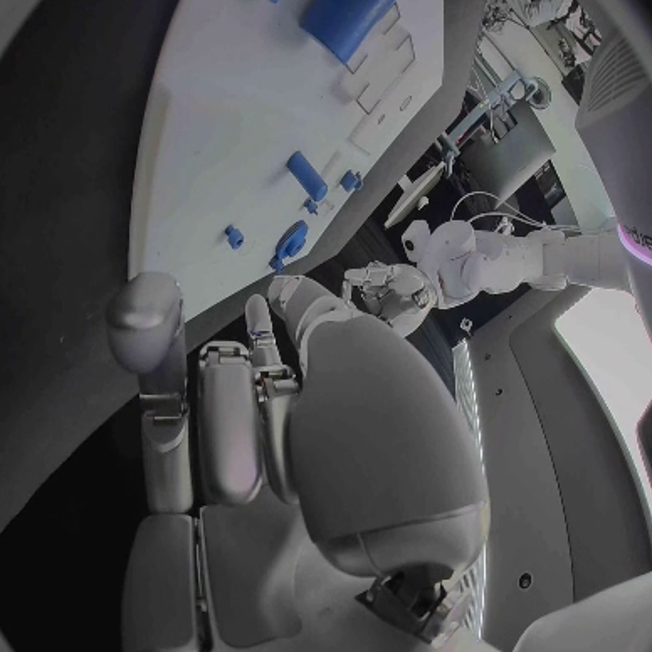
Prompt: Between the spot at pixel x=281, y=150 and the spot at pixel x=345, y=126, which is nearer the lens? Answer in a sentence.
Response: Of the spot at pixel x=345, y=126 and the spot at pixel x=281, y=150, the shallower in depth is the spot at pixel x=281, y=150.

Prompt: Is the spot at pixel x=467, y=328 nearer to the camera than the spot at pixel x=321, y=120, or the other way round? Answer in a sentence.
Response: Looking at the spot at pixel x=321, y=120 and the spot at pixel x=467, y=328, what sits nearer the lens is the spot at pixel x=321, y=120.

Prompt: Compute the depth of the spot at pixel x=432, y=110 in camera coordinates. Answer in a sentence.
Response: Along the camera's viewing axis, the spot at pixel x=432, y=110 is 14.5 in out.

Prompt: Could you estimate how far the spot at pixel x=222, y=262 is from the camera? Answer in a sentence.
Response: From where the picture was taken, the spot at pixel x=222, y=262 is about 9.2 in away.

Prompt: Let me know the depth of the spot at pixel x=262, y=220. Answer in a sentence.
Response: The distance from the camera to the spot at pixel x=262, y=220 is 8.8 in.

